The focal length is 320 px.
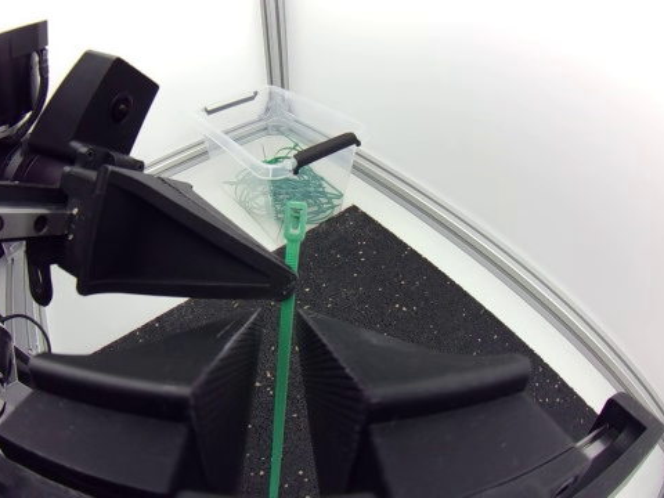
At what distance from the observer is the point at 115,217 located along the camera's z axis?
89mm

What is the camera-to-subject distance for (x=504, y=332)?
16.08 inches

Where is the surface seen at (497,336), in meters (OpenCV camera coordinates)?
(0.246, 0.128, 0.404)

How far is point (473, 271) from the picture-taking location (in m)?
0.497

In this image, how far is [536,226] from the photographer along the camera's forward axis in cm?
43.6

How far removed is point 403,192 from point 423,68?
23.5cm

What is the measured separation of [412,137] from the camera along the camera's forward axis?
0.548 m

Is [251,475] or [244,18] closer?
[251,475]

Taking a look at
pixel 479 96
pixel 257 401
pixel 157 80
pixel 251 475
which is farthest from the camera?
pixel 157 80

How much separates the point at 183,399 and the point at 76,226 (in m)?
0.089

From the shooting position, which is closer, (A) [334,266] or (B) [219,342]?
(B) [219,342]

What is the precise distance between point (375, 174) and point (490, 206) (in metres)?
0.237

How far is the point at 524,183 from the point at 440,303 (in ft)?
0.753

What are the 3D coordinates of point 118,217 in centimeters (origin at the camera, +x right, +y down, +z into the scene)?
(-7.3, -1.0, 9.0)

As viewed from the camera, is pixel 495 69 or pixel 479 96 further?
pixel 479 96

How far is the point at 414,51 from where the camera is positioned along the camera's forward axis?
0.437 meters

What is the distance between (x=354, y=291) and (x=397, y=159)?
0.993 feet

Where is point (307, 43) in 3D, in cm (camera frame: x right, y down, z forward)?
(-3.8, -45.5, 59.2)

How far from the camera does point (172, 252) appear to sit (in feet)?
0.333

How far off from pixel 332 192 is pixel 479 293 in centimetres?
29.8

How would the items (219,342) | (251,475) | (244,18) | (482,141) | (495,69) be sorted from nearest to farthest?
1. (219,342)
2. (251,475)
3. (495,69)
4. (482,141)
5. (244,18)

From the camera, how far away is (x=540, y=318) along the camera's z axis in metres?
0.436

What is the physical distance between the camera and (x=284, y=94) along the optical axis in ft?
1.809
